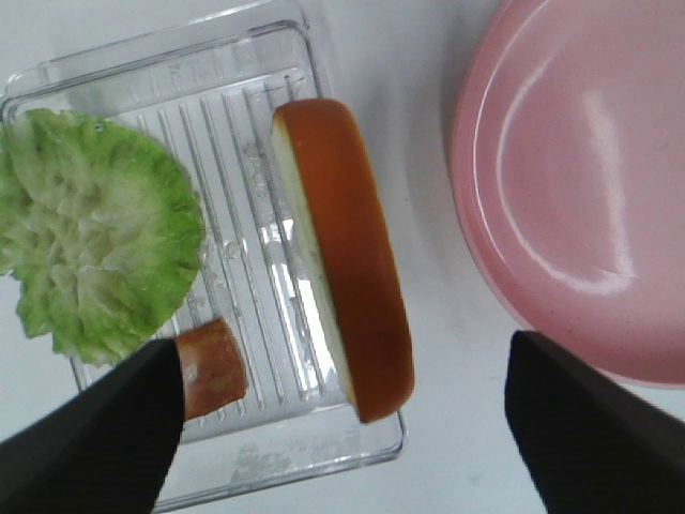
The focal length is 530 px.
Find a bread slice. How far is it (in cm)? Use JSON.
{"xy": [347, 290], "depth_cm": 12.8}
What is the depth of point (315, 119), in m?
0.13
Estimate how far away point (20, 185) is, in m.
0.21
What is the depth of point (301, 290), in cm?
27.0
